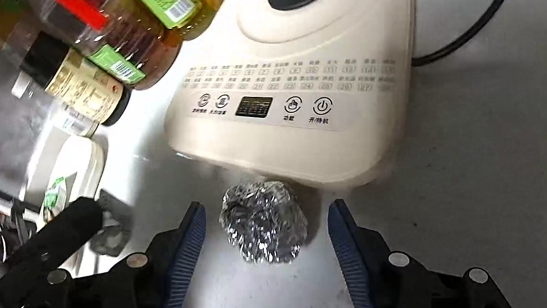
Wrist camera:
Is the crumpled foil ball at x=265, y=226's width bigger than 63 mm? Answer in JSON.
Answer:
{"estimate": false}
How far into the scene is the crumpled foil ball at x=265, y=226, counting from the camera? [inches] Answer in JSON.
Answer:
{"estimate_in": 5.1}
